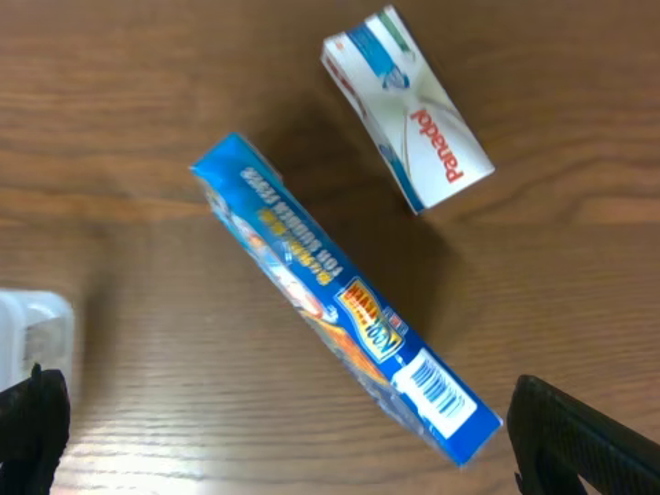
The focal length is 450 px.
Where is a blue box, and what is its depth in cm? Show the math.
Location: (406, 377)
Endpoints: (207, 155), (476, 451)
Apparent size = sqrt((476 - 207)**2 + (451 - 155)**2) = 400 px
Actual size ~ 16.4 cm
Depth = focal length * actual size / apparent size = 450 * 16.4 / 400 = 18.4 cm
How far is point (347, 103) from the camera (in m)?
0.295
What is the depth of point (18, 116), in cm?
29.2
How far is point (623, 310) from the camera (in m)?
0.288
